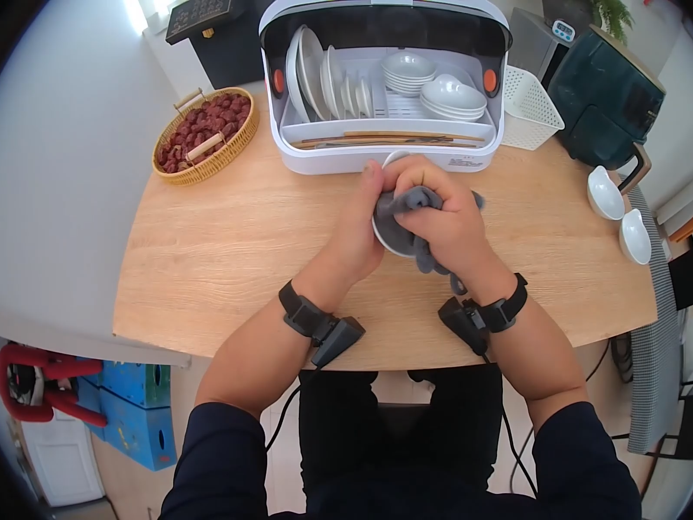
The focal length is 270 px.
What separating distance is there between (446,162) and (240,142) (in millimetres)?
385

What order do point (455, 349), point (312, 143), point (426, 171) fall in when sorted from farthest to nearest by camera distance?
point (312, 143)
point (455, 349)
point (426, 171)

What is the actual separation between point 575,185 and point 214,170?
2.411ft

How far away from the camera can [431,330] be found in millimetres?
327

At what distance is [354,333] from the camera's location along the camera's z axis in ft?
0.967

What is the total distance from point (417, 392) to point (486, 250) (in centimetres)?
93.9

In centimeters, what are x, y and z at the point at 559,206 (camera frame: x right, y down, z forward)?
(39.8, -10.3, 37.3)

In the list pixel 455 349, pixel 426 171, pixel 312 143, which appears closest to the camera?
pixel 426 171

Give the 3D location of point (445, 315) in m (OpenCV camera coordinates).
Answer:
(0.114, 0.064, 0.287)

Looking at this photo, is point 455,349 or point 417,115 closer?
point 455,349

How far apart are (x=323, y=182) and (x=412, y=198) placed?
0.255 metres

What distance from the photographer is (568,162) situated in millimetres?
392

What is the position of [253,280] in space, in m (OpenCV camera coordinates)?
(-0.140, 0.031, 0.383)

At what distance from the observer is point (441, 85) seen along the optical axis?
0.364 meters

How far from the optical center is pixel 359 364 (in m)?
0.323

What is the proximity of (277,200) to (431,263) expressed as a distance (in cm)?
28.3

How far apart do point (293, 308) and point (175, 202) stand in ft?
1.250

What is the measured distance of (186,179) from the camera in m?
0.445

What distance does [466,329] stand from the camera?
0.287 m

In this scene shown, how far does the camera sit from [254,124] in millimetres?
478

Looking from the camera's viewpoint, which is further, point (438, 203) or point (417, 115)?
point (417, 115)

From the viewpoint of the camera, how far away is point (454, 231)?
0.213 metres

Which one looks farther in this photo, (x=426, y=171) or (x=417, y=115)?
(x=417, y=115)
